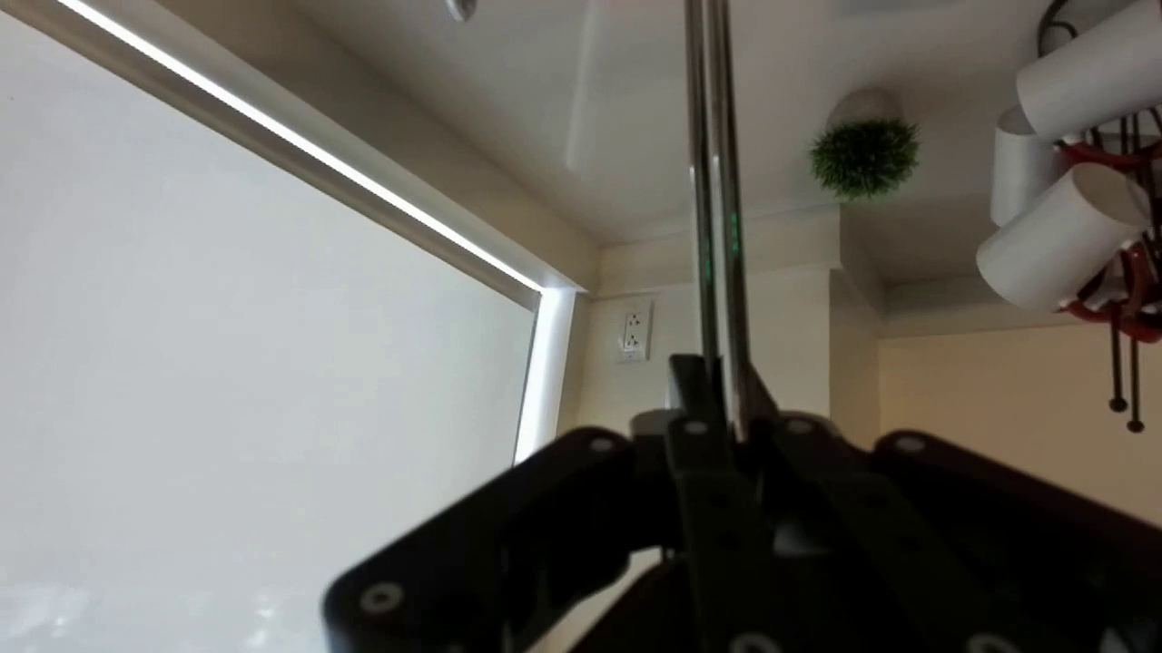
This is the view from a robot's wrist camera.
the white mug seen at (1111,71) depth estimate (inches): 20.8
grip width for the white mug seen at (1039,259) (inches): 3.0
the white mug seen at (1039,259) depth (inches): 22.9
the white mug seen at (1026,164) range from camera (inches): 25.6
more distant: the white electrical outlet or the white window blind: white electrical outlet
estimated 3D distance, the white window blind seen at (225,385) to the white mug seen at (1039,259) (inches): 33.2
